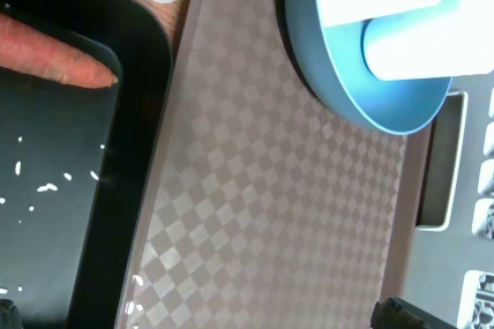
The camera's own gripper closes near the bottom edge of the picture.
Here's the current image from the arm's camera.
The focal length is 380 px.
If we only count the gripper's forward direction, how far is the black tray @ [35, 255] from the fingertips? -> approx. 3.3 in
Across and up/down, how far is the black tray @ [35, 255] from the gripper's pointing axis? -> left 3.2 in and down 1.7 in
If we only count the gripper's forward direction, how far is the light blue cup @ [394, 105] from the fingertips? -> approx. 10.1 in
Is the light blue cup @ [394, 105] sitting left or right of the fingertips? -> right
